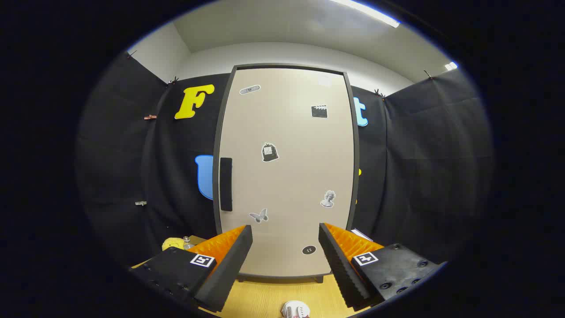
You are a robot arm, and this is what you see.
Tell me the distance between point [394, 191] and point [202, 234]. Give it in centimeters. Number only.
133.1
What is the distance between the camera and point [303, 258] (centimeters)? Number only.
33.5
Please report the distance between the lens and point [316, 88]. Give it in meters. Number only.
0.349
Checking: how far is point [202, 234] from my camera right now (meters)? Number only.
0.690
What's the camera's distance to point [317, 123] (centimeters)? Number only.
34.2
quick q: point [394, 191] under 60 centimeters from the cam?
No
